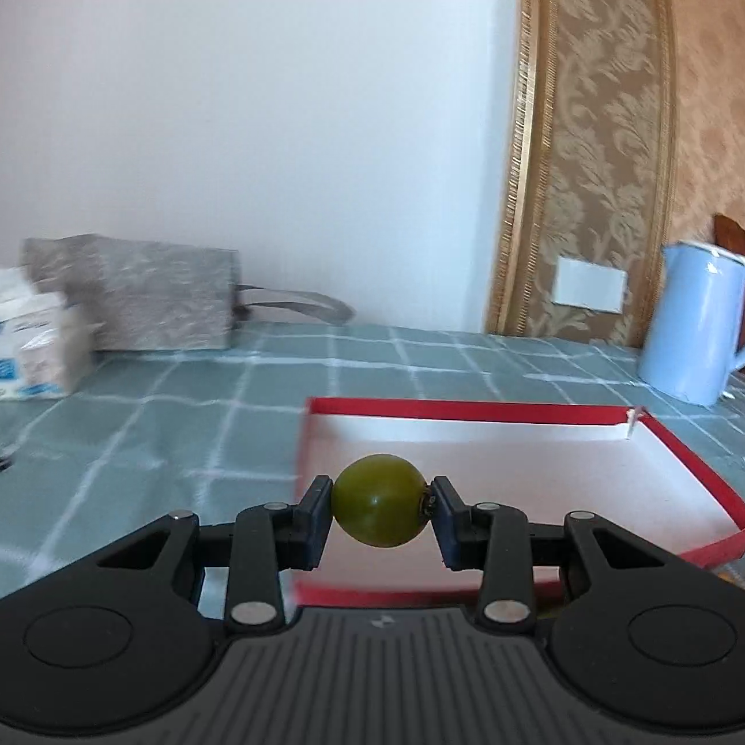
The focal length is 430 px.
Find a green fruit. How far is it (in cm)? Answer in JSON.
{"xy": [377, 497], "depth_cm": 12.8}
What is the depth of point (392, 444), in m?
0.337
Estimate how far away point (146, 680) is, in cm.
4.1
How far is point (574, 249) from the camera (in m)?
0.728
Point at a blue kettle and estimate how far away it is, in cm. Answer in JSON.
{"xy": [688, 359], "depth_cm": 50.9}
